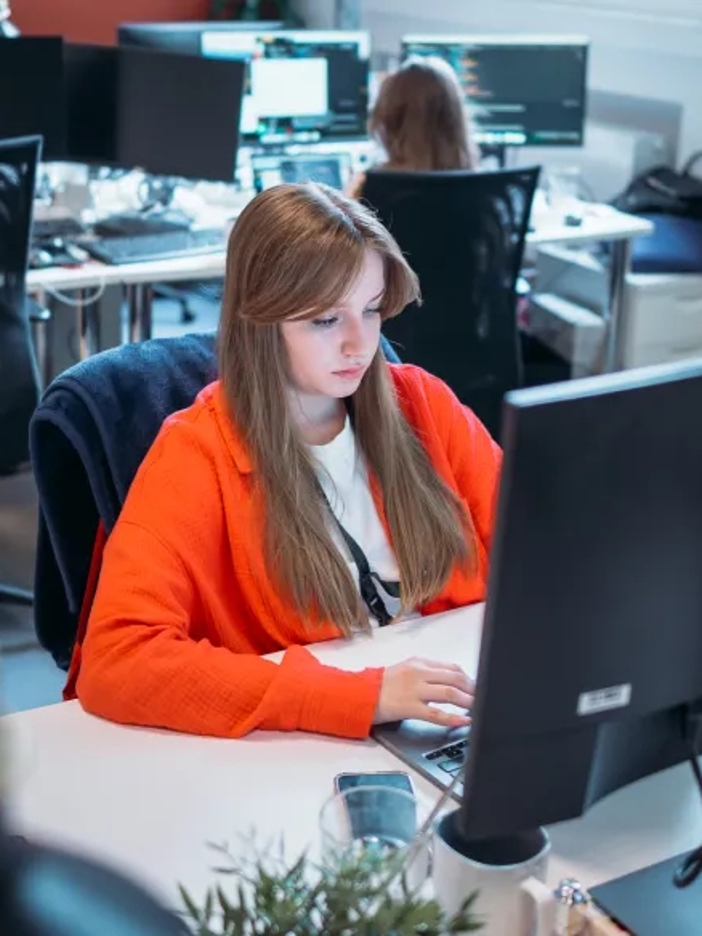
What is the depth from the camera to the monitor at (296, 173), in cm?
394.1
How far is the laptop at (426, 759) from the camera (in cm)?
130.6
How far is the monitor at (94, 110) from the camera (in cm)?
358.4
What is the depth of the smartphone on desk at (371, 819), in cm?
108.6
